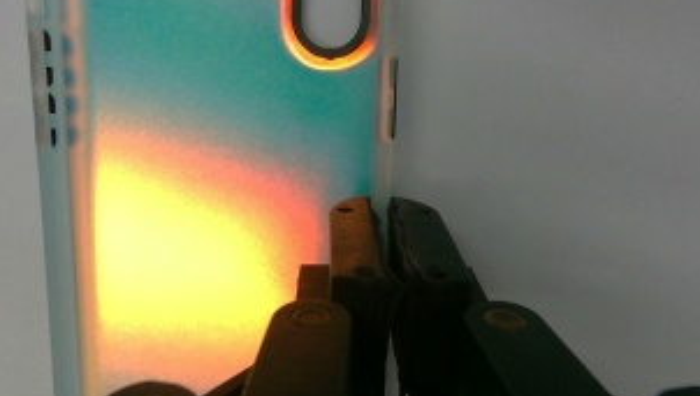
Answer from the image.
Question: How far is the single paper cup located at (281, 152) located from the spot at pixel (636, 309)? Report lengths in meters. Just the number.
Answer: No single paper cup in view.

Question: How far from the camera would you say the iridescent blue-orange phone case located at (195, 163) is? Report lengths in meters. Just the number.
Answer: 0.110

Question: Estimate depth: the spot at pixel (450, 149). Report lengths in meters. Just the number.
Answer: 0.106

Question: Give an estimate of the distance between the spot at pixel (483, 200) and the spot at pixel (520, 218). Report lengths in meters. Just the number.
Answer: 0.009

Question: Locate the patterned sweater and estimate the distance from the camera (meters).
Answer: No patterned sweater in view.

